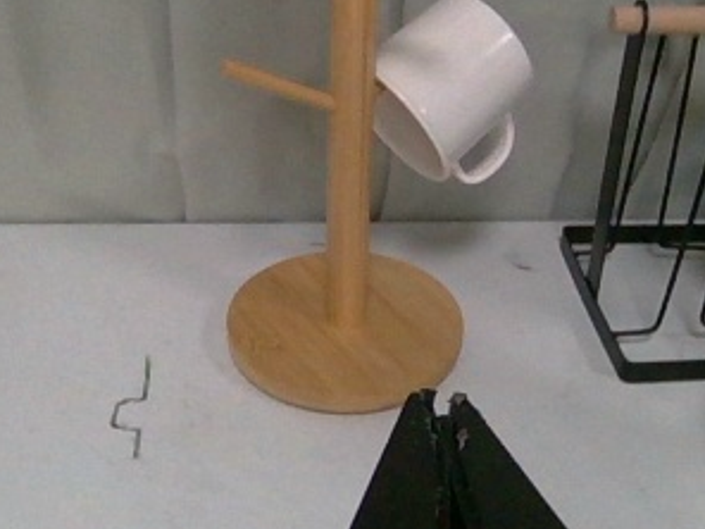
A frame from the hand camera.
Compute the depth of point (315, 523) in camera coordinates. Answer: Roughly 42 cm.
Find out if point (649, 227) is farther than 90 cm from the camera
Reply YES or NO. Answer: NO.
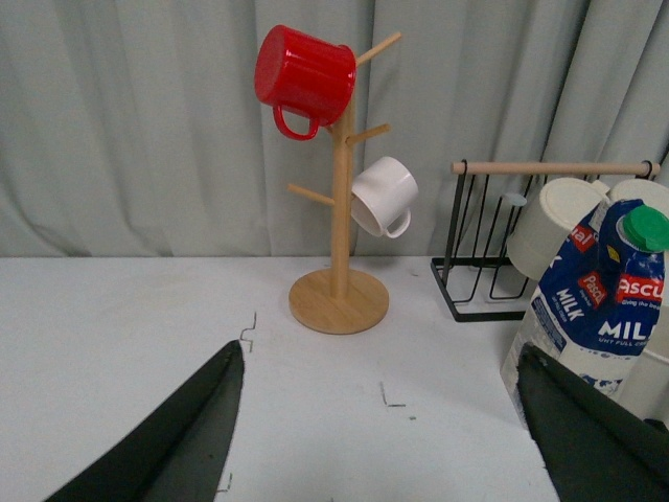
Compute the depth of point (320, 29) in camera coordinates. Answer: Roughly 44 cm.
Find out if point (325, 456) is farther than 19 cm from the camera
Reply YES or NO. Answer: YES.
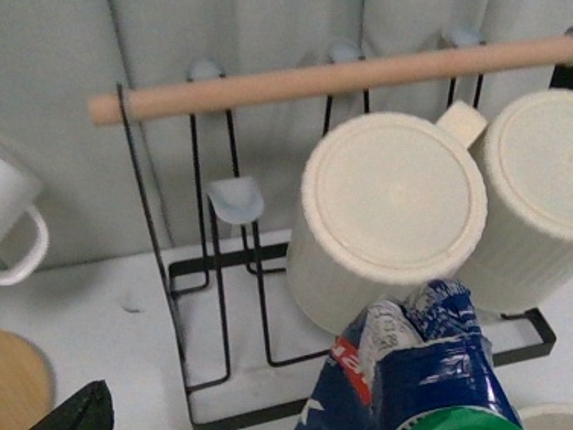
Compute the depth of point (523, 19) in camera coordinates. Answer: Roughly 36 cm.
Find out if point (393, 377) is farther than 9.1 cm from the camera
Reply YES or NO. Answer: YES.
